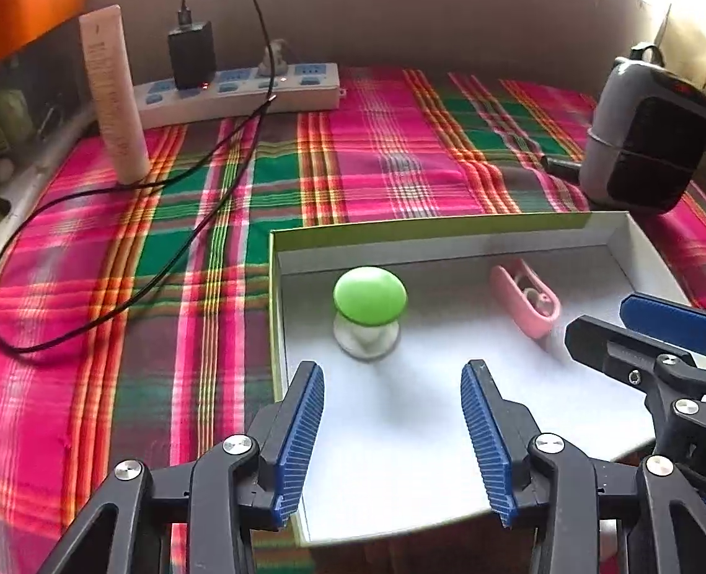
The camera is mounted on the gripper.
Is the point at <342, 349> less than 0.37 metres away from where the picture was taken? Yep
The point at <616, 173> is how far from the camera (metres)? Its depth is about 0.239 metres.
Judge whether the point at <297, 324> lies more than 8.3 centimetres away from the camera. Yep
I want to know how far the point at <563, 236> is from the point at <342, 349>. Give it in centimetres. Roughly 16.2 centimetres.
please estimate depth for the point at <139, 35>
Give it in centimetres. 36.7 centimetres or so.
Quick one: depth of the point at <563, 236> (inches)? About 8.8 inches.
